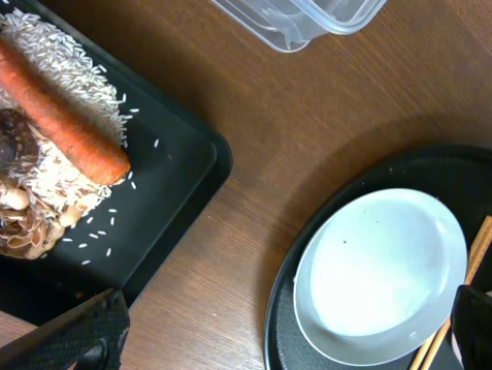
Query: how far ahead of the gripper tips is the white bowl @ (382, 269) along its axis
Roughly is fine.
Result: 20 centimeters
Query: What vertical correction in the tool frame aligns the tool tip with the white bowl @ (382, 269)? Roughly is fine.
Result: 15 centimeters down
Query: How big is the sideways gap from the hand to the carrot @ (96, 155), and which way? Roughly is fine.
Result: 13 centimeters left
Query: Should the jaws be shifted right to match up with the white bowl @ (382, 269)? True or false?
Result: True
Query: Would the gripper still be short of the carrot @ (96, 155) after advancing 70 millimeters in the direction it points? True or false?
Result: True
